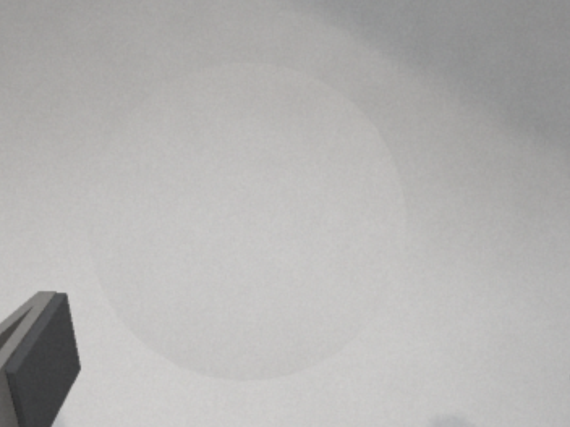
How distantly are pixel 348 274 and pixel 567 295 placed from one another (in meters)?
0.051

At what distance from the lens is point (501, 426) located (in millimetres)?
145

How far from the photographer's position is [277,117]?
17.4 centimetres

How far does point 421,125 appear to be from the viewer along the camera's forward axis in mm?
170

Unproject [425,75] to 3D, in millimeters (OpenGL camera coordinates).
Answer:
(34, 34, -167)

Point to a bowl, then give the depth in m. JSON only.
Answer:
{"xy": [300, 211], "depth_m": 0.172}

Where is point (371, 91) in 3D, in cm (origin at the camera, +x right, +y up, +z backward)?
(2.2, 3.1, -17.2)

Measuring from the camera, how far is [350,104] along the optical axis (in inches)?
6.83

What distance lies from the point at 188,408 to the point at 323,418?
33 millimetres

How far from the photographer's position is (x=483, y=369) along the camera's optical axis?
154mm

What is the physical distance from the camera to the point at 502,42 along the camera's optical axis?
0.154 m

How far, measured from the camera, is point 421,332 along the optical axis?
0.542ft

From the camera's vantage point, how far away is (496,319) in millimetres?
156
